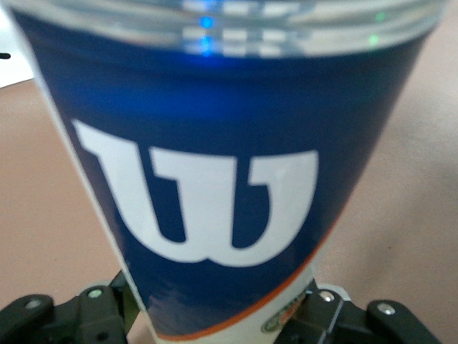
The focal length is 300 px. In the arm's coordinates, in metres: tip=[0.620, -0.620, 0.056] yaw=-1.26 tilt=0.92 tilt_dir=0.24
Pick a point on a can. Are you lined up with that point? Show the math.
Can: pixel (213, 166)
Going straight down, the gripper lands at: (219, 274)
Gap right in the picture: about -0.004 m
Gap up in the picture: about -0.041 m, ignoring height (the point only appears above the landing spot because of the viewpoint)
Picture right, in the arm's axes = (cos(yaw), sin(yaw)) = (cos(-1.26), sin(-1.26)) = (0.306, -0.952)
Picture up, in the arm's axes = (-sin(yaw), cos(yaw)) = (0.952, 0.306)
Move = gap right * picture right + gap up * picture up = -0.004 * (0.306, -0.952) + (-0.041) * (0.952, 0.306) = (-0.040, -0.009) m
Target = tip + move = (0.620, -0.620) + (-0.040, -0.009) = (0.580, -0.629) m
Length of the move = sqrt((-0.040)^2 + (-0.009)^2) = 0.041 m
Lined up (within 0.02 m)? 0.041 >= 0.02, so no
